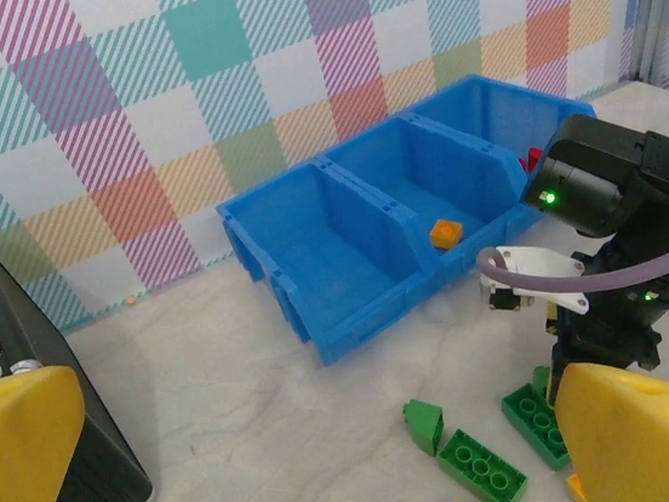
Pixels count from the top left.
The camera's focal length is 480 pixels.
Left or right: which way must the jaws travel to line up with the green brick located at x=464, y=458?
The answer is right.
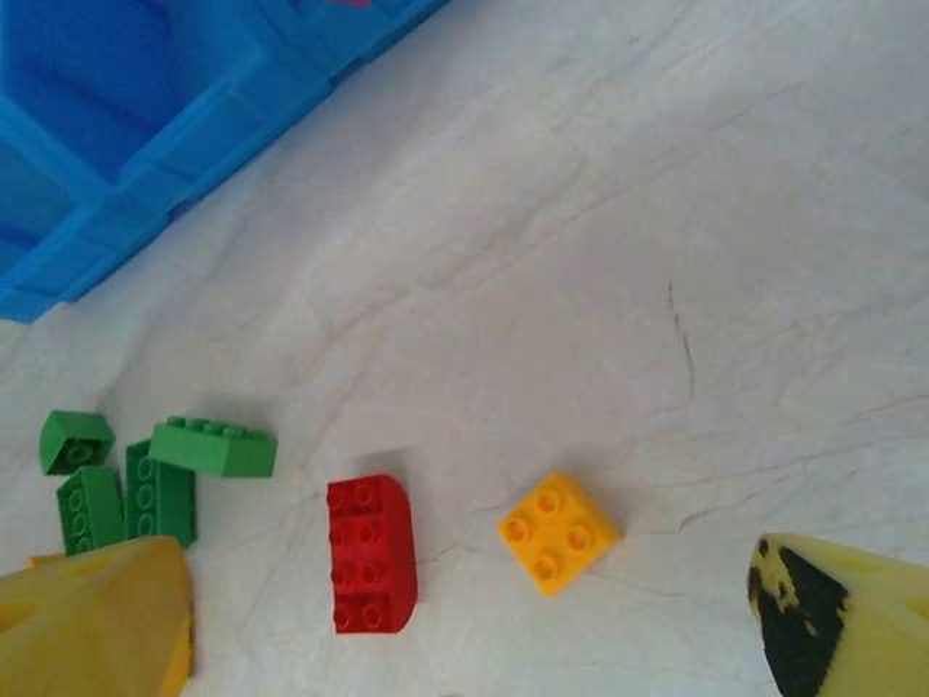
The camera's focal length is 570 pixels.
Left or right: which way must the jaws travel to line up with the red oblong studded plastic brick located at x=375, y=588?
The answer is left.
